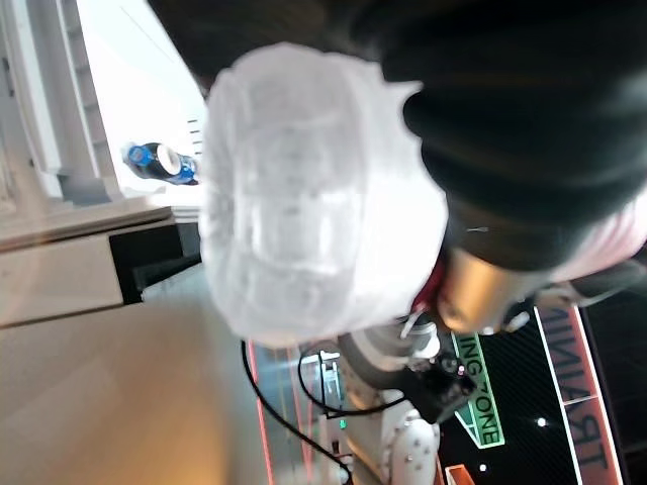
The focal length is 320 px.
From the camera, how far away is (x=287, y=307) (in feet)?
0.292

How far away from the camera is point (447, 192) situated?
0.200ft

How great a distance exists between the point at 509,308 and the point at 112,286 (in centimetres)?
14.4

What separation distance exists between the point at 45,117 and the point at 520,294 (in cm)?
32.1

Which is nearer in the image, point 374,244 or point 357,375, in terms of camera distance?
point 374,244

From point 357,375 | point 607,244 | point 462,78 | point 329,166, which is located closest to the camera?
point 462,78

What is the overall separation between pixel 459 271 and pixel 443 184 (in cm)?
3.9

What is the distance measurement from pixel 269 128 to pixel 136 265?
90mm

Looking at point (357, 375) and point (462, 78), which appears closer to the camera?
point (462, 78)

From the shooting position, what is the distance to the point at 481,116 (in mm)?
47

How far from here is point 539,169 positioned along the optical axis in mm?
47

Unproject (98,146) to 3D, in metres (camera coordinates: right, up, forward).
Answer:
(-0.167, 0.082, 0.229)

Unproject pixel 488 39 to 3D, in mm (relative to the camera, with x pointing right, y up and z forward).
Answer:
(20, 28, 40)

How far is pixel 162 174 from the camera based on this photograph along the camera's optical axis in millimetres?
528

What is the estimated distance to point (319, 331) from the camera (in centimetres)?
9.3

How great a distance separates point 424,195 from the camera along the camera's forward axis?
0.079 metres

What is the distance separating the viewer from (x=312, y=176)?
7.7 cm

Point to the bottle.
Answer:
(302,201)
